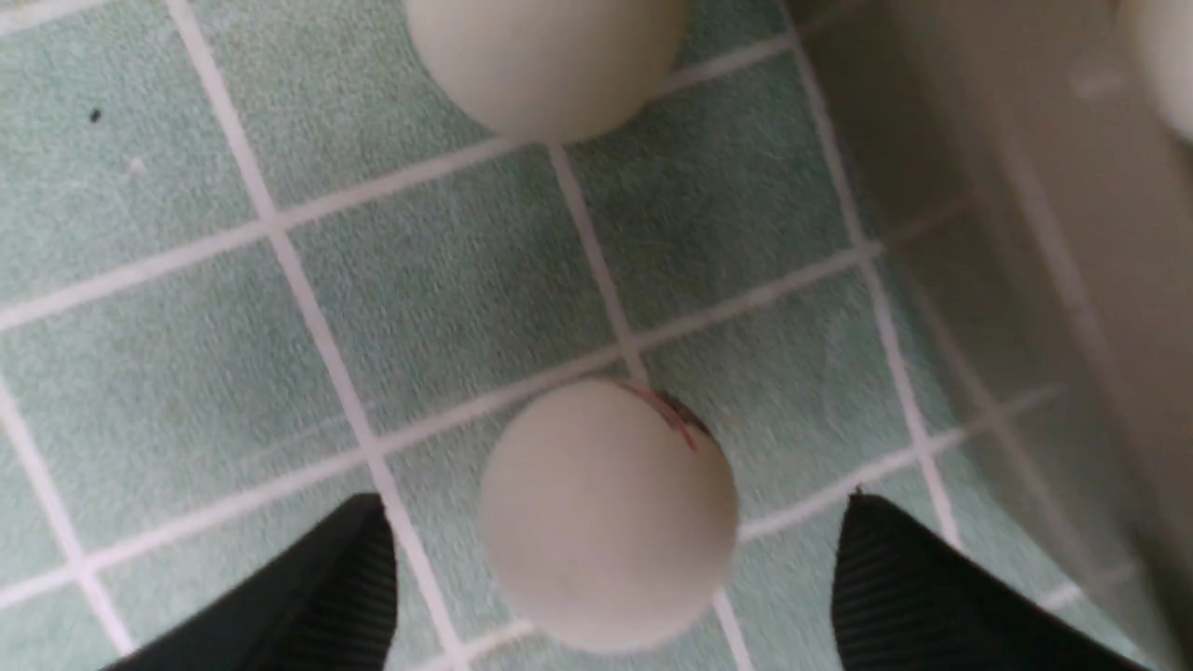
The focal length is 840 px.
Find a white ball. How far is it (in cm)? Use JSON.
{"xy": [607, 487], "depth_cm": 11.5}
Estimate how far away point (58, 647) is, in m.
0.14
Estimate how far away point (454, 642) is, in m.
0.15
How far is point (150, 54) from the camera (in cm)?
13.2
